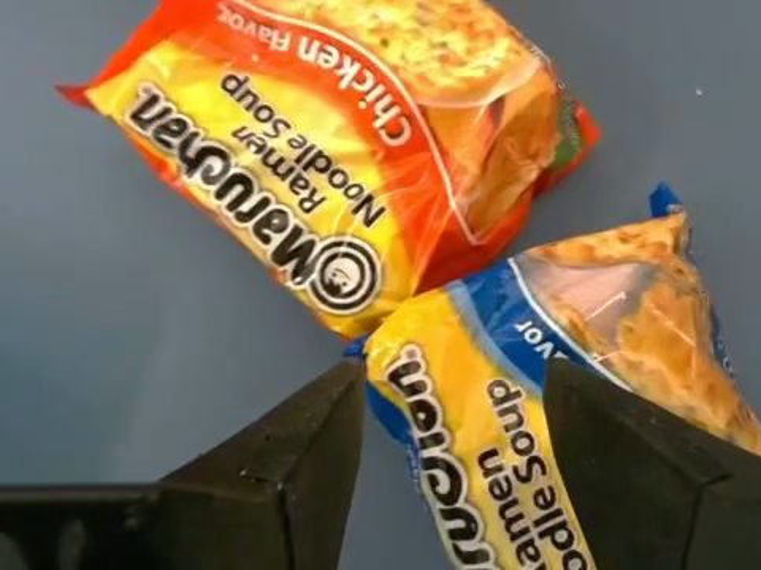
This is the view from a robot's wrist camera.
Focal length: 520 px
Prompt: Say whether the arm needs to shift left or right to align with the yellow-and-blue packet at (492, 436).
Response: right

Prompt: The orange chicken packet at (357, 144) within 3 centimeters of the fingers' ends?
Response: no

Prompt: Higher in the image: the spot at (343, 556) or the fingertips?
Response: the fingertips

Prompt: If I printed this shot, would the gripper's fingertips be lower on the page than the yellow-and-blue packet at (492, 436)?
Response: no

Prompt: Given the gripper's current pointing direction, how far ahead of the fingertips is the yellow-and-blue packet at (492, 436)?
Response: roughly 0.6 inches

